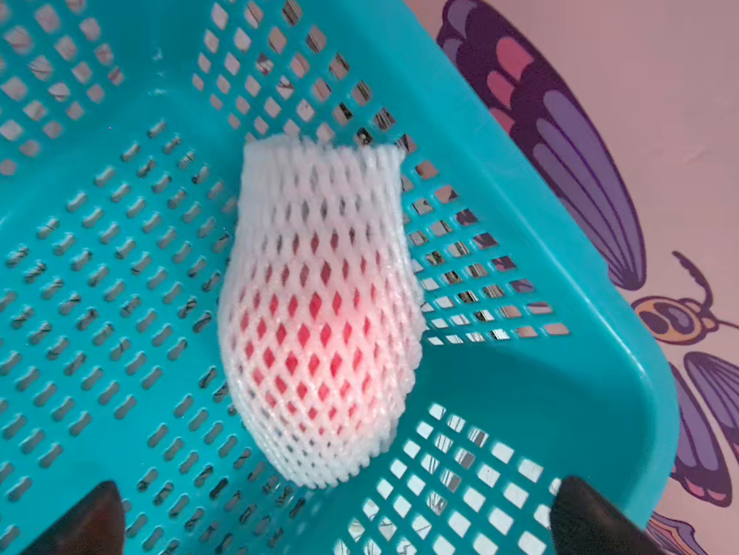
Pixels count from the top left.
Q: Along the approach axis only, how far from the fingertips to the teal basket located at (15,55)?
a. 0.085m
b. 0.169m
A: a.
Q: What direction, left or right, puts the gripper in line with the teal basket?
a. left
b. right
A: a.
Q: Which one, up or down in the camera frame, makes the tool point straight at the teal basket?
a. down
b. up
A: b.
